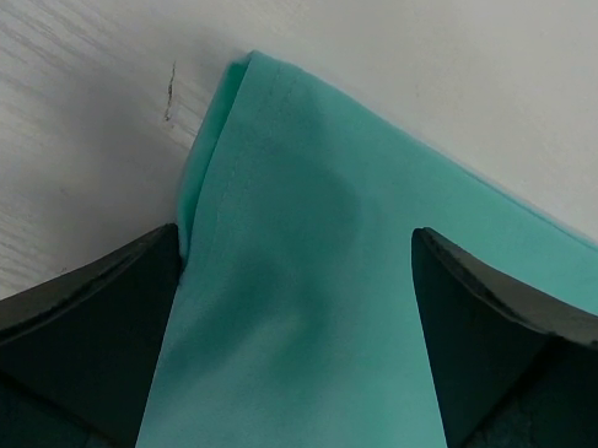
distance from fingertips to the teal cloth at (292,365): 2 inches
